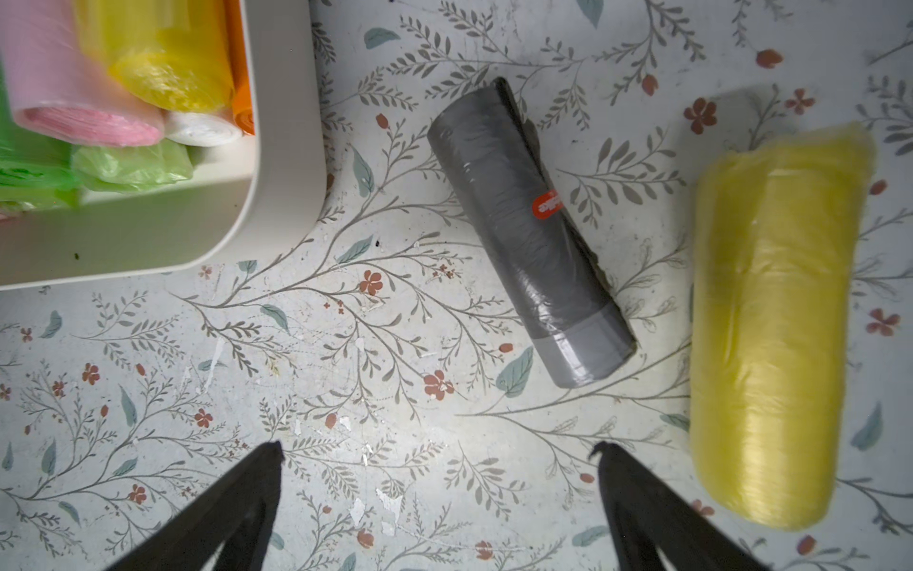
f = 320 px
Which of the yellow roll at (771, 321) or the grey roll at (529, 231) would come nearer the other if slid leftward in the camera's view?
the yellow roll
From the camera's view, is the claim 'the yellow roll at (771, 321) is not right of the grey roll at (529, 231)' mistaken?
yes
